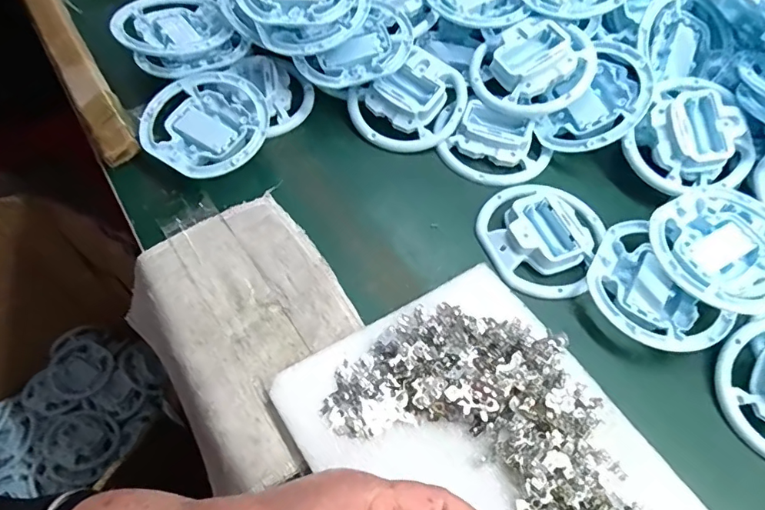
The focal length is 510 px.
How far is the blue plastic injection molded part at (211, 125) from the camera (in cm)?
43.0
